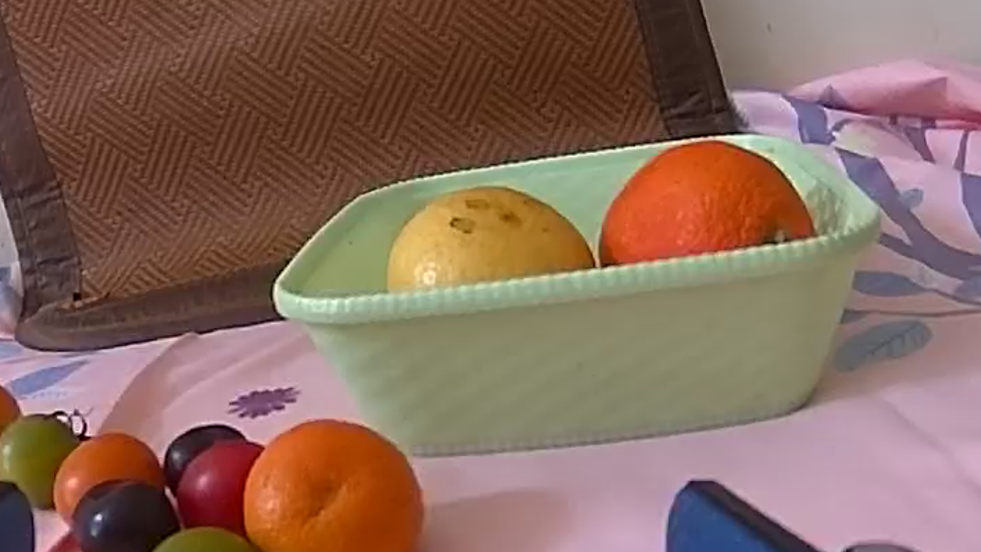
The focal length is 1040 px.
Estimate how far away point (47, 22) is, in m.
0.538
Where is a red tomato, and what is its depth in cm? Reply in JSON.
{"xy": [217, 483], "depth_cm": 25.2}
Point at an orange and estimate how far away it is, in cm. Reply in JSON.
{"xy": [706, 203], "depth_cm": 28.0}
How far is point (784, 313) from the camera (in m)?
0.252
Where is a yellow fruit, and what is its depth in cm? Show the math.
Pixel: (488, 238)
Edge pixels: (392, 247), (571, 224)
Size in the image = √((571 − 392)² + (247 − 224)²) = 180 px
True size ≈ 5.4 cm
Depth = focal length × true size / size in the image = 1040 × 5.4 / 180 = 31.2 cm
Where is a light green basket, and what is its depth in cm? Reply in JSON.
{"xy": [589, 362], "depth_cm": 26.6}
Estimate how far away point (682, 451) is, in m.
0.263
